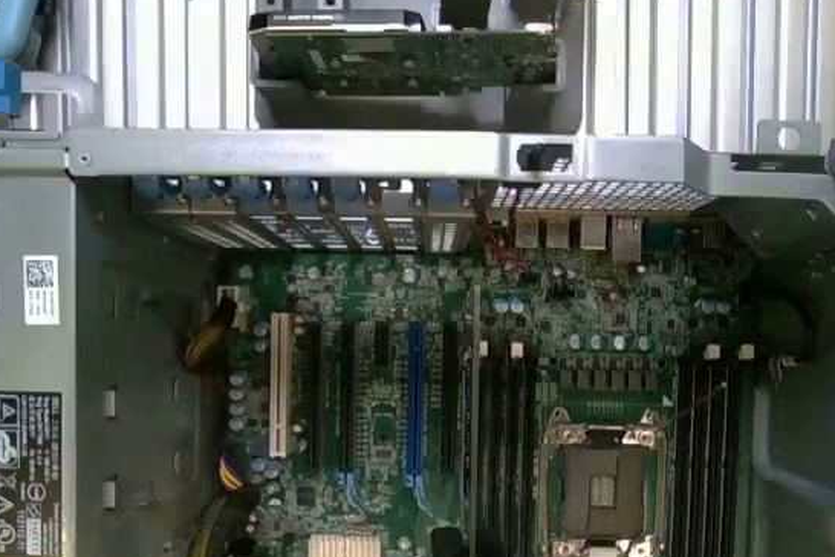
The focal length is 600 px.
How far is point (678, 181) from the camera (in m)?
0.215
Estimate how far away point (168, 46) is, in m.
0.384
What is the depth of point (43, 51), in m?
0.384
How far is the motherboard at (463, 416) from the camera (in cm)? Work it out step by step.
Physical size ≈ 31.0 cm
Endpoints: (228, 416), (739, 416)
Size in the image = 739 − 228 = 511 px
Depth = focal length × physical size / size in the image = 600 × 31.0 / 511 = 36.4 cm
